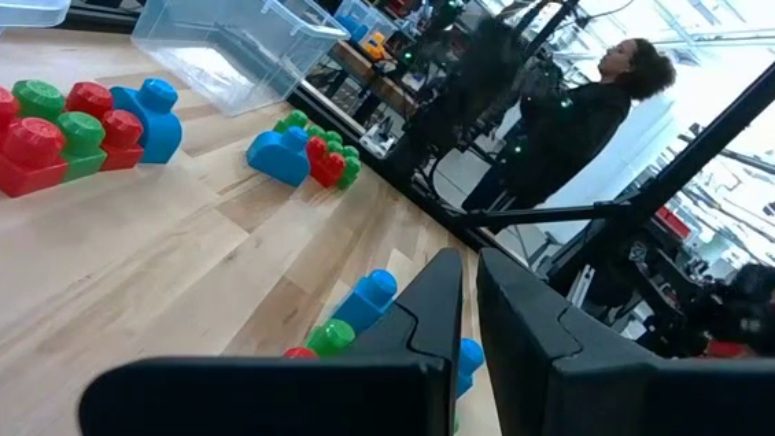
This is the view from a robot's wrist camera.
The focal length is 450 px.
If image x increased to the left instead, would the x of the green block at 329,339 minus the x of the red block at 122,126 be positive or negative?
negative

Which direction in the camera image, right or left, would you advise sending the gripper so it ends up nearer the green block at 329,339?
left

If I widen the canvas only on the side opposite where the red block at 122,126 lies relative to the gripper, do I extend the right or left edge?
right

